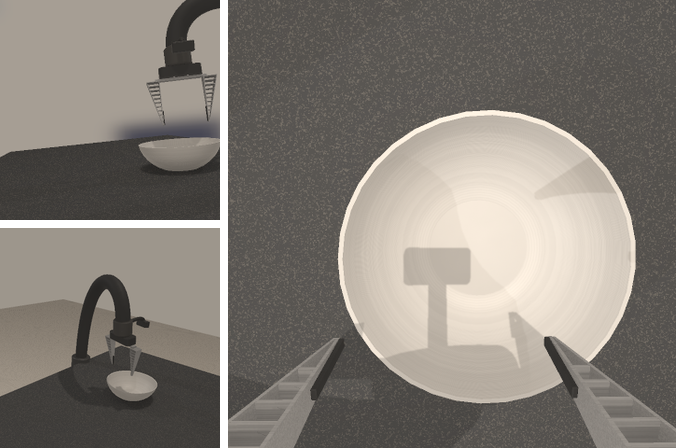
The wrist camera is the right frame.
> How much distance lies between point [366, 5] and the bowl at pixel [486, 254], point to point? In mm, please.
221
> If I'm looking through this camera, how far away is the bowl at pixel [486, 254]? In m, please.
0.266
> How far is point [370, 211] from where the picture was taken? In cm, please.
22.4
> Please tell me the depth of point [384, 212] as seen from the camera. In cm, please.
23.6
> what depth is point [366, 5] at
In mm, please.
249
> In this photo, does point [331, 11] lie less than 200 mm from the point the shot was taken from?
nope
